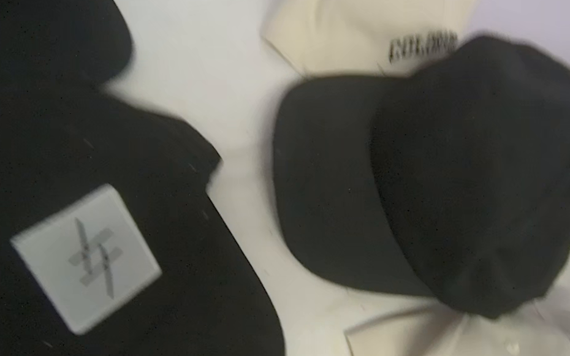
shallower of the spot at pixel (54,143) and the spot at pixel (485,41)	The spot at pixel (54,143)
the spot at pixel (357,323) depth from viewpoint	0.291 metres
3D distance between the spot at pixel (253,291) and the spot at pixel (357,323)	0.087 metres
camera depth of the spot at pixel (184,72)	0.329 metres
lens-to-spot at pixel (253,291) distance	0.253 metres
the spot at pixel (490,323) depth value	0.288 metres
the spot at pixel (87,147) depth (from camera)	0.203 metres
